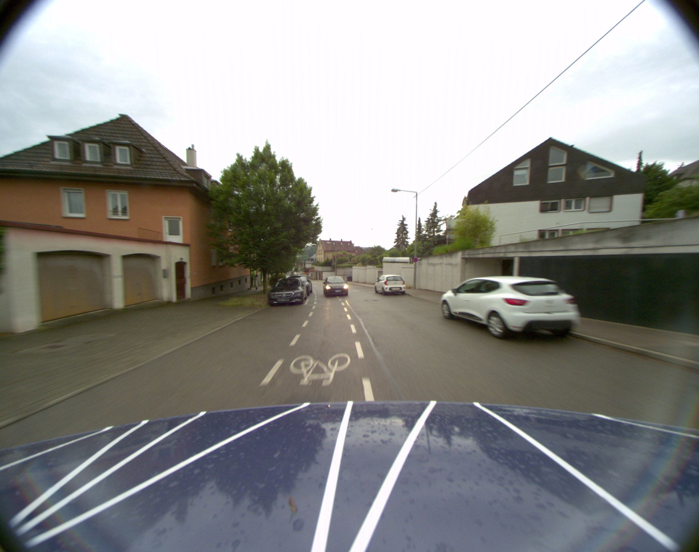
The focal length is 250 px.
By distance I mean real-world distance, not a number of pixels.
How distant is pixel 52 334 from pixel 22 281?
1.55 meters

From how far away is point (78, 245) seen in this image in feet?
25.6

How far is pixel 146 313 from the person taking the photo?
9995mm

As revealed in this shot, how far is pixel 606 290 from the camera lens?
7287 mm

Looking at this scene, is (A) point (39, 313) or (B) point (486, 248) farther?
(B) point (486, 248)

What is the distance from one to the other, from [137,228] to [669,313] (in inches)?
821

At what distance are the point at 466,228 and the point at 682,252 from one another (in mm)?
12383

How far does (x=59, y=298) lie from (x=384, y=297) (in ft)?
49.2

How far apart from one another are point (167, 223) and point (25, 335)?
8729 mm

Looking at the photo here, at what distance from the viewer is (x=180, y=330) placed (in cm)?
767

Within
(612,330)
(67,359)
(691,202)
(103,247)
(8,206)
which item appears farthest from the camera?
(691,202)

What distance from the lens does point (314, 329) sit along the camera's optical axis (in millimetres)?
7748

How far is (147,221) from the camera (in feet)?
43.8

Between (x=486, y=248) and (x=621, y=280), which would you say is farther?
(x=486, y=248)

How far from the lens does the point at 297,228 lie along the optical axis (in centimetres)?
1584

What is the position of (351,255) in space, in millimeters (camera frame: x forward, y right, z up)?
(74667, 159, 7191)

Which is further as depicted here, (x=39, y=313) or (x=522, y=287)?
(x=39, y=313)

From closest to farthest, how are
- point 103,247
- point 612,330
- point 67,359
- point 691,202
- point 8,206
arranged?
point 67,359
point 612,330
point 103,247
point 8,206
point 691,202

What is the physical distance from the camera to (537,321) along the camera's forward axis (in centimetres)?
518

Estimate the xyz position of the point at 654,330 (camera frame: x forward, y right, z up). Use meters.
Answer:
(6.18, 7.63, -1.29)

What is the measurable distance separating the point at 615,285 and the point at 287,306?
13.1m

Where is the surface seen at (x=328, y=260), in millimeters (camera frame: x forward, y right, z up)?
(76243, -6994, 5698)

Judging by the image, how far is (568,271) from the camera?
27.8 feet
